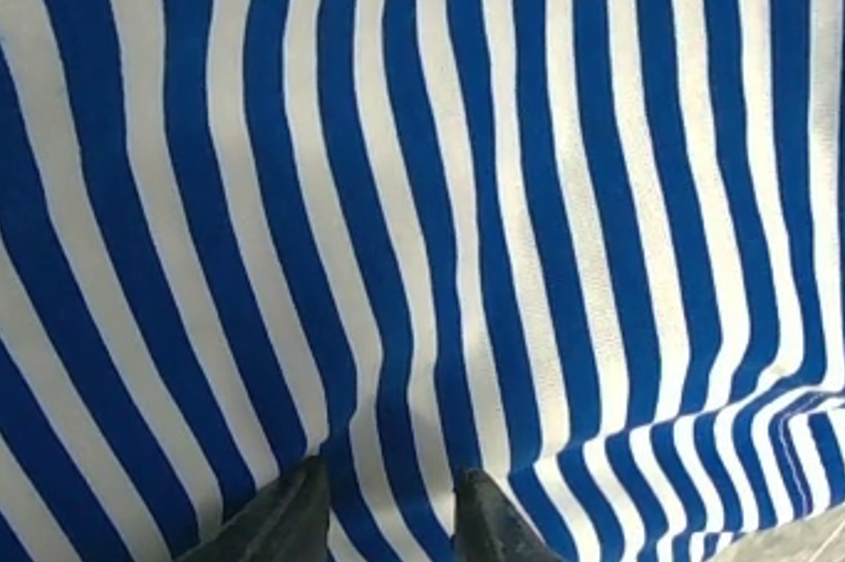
(1) distance from fingertips to the striped fabric at [132, 139] in centimetres? Leave out the unit.
Solution: 6.5
